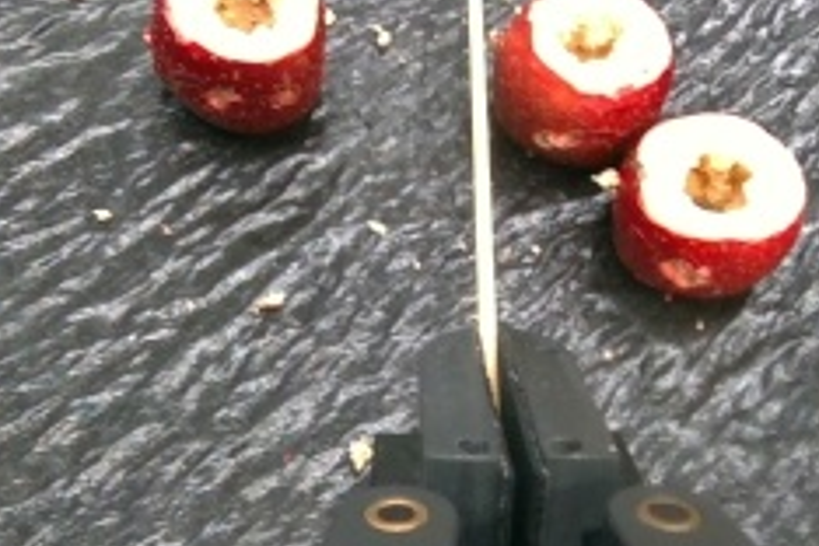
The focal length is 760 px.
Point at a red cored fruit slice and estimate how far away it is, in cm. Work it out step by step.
Pixel: (236, 36)
Edges: (148, 36), (323, 36)
Apparent size = 323 - 148 = 175 px
Real size ≈ 2.9 cm
Distance = focal length · real size / apparent size = 760 · 2.9 / 175 = 12.6 cm
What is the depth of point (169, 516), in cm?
10.3
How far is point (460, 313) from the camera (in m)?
0.125
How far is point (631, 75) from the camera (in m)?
0.125
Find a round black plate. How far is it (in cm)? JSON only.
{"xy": [36, 435], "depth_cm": 10.5}
